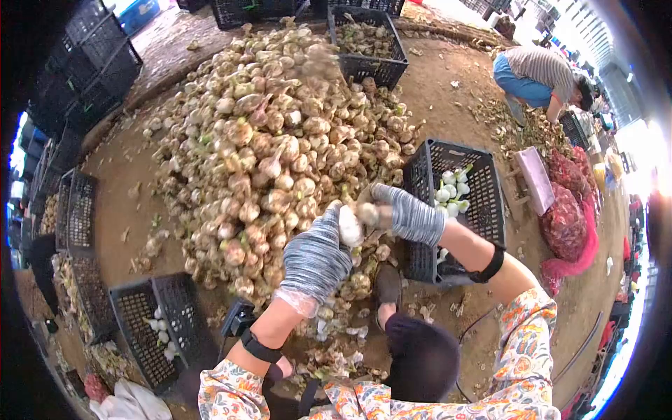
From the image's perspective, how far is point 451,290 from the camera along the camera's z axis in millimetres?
716

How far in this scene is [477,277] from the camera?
261 mm

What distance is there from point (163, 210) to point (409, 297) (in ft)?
3.466

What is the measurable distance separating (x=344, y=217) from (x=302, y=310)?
13.4cm

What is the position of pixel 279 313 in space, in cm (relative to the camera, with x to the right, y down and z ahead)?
(-7.3, 13.2, 25.4)

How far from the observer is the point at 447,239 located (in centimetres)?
25.8

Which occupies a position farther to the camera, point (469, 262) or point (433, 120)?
point (433, 120)

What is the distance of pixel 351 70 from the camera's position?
2.289ft

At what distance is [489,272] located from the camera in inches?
9.68

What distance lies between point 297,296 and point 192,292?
620 millimetres

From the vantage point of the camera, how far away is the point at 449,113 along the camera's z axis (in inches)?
35.89

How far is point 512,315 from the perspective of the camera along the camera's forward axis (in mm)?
216

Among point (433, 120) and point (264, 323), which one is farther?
point (433, 120)

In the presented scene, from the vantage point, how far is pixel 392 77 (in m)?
0.770

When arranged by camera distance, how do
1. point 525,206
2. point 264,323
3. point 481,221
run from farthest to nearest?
1. point 525,206
2. point 481,221
3. point 264,323

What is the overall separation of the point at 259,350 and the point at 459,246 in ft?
1.002

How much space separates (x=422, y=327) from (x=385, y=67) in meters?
0.885

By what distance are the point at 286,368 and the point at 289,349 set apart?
8.0cm

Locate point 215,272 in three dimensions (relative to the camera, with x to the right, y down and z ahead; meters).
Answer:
(-0.419, 0.209, 0.647)

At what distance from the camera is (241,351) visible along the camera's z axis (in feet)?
0.794

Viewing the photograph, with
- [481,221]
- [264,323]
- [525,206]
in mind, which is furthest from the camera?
[525,206]

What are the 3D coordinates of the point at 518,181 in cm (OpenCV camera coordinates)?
(99.3, -17.5, 84.0)
